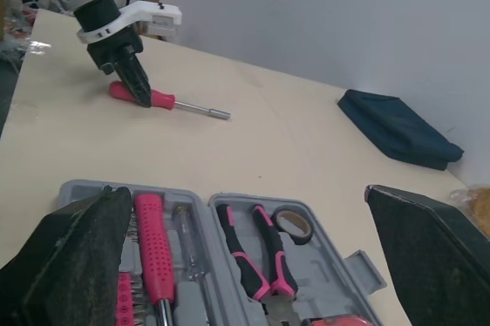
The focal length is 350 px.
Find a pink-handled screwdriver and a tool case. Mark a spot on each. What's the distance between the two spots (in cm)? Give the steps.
Pink-handled screwdriver: pixel (153, 242), depth ≈ 26.5 cm
Tool case: pixel (336, 286), depth ≈ 31.6 cm
Difference in the image plane ≈ 16.5 cm
Depth difference = 31.6 - 26.5 = 5.1 cm
Straight-line distance = sqrt(difference in the image plane^2 + depth difference^2) = sqrt(16.5^2 + 5.1^2) = 17.3 cm
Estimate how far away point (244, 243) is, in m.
0.318
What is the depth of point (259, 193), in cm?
41.1
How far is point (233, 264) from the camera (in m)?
0.279
